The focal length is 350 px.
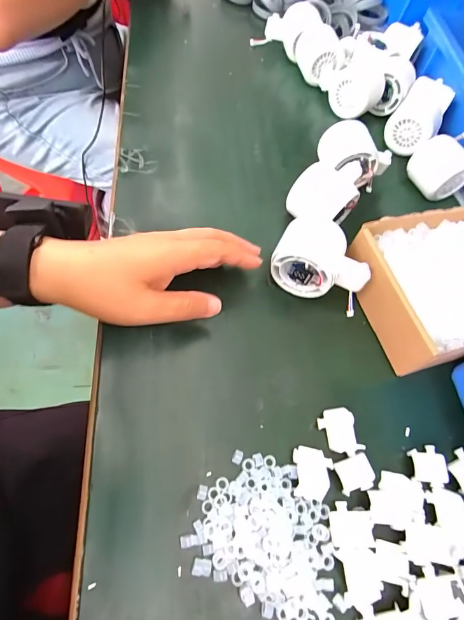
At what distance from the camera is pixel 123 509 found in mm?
235

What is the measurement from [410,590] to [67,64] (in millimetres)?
791

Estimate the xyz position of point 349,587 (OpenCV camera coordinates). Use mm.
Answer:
(76, 180, 229)

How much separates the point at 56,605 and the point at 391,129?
68.1 centimetres

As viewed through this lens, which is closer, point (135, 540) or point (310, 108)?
point (135, 540)

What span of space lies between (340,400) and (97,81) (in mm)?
663

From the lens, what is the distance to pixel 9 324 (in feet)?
3.376

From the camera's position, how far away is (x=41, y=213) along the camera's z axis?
26.4 cm

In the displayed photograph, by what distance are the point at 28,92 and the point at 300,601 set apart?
2.468 ft

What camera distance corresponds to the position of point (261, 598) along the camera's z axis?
0.724 ft

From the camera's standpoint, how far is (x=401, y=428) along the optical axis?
296mm

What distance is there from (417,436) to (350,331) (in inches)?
4.06

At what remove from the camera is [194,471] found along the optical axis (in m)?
0.251

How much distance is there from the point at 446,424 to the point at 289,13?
0.565 meters

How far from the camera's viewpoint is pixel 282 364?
30.7cm

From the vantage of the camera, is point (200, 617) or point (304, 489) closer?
point (200, 617)

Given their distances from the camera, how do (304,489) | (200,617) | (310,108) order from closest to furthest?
(200,617), (304,489), (310,108)

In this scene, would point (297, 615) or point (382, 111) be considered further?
point (382, 111)

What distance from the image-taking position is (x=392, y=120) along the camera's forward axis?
17.79 inches

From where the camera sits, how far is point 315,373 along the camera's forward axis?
309mm

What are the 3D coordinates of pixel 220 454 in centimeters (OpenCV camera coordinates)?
(-0.8, 10.6, 25.9)

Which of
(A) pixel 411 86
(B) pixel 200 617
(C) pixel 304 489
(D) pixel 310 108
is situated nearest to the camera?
(B) pixel 200 617

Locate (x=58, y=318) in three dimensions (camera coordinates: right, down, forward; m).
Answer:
(-0.510, 0.027, 1.050)
